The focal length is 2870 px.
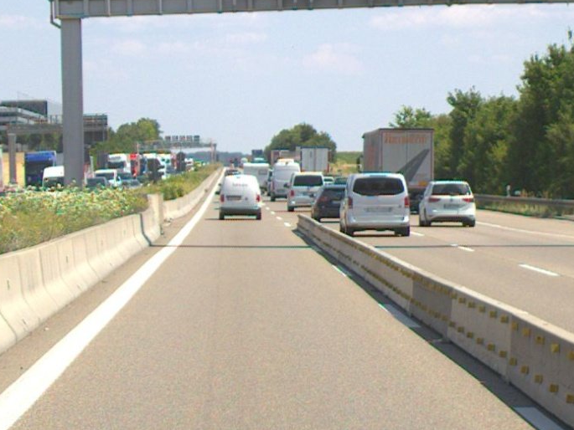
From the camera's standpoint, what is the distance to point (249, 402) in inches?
793

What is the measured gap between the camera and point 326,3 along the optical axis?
71.7 metres

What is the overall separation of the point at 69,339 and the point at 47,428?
10178mm

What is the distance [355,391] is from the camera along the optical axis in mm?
21652

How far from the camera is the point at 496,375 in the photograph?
23628mm

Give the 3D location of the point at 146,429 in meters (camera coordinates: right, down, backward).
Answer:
(-0.89, 1.35, -18.20)

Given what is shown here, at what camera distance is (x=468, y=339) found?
93.4 ft

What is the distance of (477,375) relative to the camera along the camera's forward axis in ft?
77.8

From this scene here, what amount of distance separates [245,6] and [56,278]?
3922 centimetres

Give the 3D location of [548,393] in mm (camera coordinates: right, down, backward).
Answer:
(1905, 1298, -20929)

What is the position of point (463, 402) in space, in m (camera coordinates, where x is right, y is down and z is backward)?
(1.24, 1.31, -20.17)

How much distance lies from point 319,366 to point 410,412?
4787mm

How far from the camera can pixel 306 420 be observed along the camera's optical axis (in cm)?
1896

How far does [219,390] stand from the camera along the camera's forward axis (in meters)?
21.6

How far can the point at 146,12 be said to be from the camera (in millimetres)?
71630

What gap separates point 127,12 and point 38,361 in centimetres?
4713
